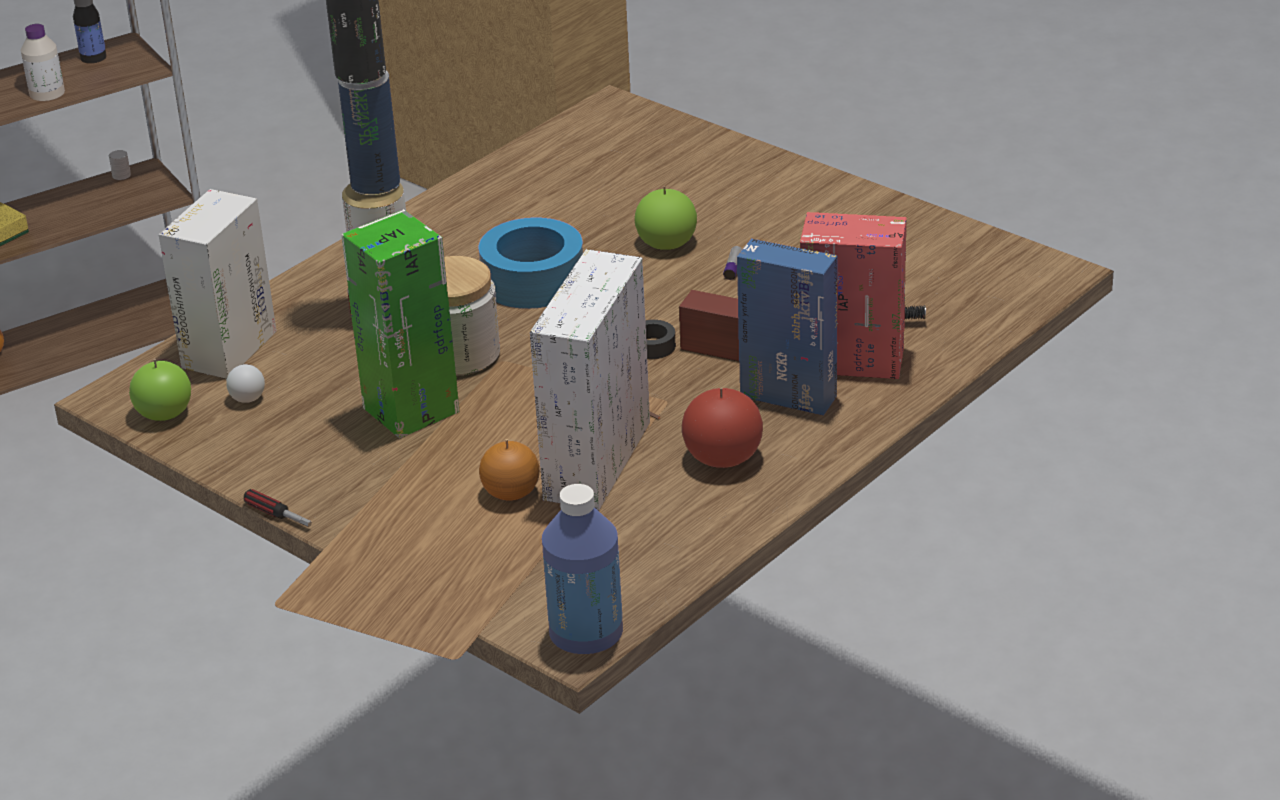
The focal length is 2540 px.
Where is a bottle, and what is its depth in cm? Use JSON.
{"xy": [582, 575], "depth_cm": 225.3}
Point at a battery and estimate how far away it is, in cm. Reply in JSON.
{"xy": [731, 263], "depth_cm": 282.2}
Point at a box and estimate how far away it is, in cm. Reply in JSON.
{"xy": [591, 375], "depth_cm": 239.3}
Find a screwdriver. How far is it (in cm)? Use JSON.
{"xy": [272, 506], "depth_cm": 248.7}
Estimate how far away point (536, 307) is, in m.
2.788
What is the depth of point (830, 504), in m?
2.500
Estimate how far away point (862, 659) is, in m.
3.583
